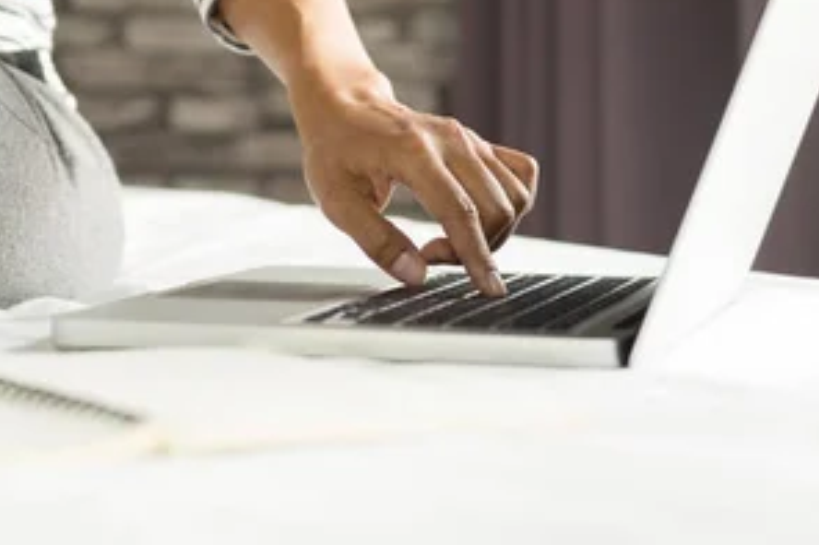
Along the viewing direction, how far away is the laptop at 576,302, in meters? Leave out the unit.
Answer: 1.262
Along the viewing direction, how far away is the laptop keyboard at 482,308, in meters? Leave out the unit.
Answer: 1.246
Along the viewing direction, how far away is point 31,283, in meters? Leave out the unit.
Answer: 1.431
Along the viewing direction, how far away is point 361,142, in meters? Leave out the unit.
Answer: 1.351
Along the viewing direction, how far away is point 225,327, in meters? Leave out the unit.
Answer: 1.194
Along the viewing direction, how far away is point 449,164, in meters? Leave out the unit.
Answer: 1.307
